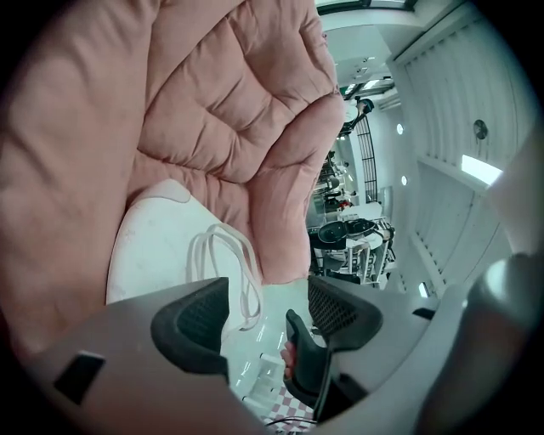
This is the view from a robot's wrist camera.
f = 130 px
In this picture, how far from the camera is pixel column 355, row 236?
Roughly 1736 mm.
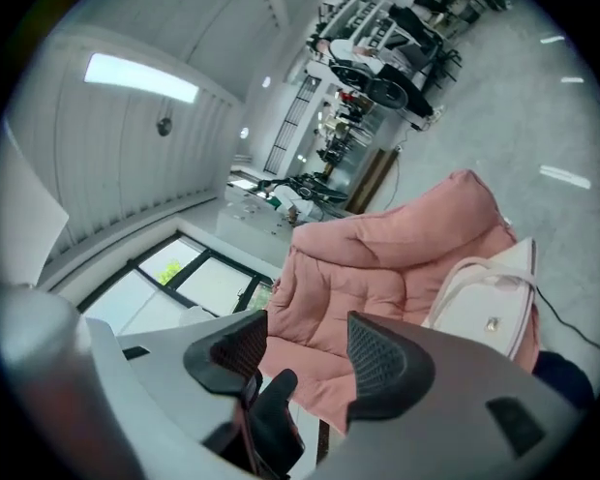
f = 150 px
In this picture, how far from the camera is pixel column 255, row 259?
Roughly 2126 mm.
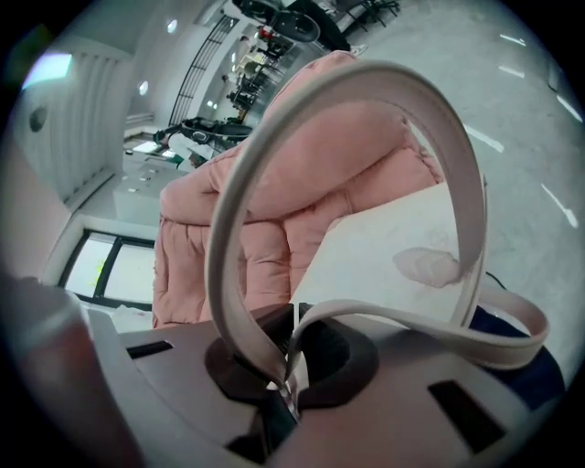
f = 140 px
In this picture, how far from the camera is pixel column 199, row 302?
Roughly 400 mm.
